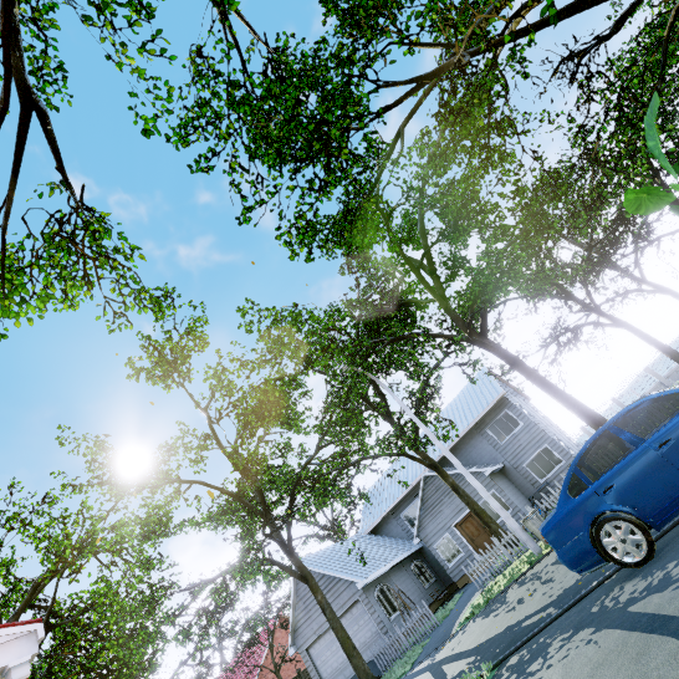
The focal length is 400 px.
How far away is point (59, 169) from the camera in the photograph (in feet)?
17.7

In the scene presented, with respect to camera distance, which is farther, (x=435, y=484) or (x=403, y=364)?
(x=435, y=484)

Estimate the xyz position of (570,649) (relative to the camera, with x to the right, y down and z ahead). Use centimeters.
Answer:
(260, 351, 485)

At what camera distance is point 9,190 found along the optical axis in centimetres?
481

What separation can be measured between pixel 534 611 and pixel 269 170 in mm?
9624

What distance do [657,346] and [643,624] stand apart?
1923cm

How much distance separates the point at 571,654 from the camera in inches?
184

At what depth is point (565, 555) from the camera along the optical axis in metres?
6.05

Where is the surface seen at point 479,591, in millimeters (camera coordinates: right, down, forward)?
(5742, 10429, 17448)

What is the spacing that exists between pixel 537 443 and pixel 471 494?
5.43 metres

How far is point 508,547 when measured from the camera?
56.9 feet

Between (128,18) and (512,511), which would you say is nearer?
(128,18)

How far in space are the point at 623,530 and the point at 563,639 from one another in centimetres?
160

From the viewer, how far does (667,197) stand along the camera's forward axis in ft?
9.23

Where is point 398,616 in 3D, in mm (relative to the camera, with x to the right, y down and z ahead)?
(3098, 14977, 22590)

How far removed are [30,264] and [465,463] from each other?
27520 millimetres

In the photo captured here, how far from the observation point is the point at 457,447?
28.7 metres

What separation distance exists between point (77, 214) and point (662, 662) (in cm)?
858

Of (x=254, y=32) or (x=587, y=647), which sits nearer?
(x=587, y=647)

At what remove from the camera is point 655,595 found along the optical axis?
4.32 meters

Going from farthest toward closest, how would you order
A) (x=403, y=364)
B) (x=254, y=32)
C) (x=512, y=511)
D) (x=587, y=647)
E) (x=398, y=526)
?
(x=398, y=526) > (x=512, y=511) > (x=403, y=364) > (x=254, y=32) > (x=587, y=647)

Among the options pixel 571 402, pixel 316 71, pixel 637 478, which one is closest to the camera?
pixel 637 478

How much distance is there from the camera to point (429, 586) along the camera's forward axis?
87.1 ft
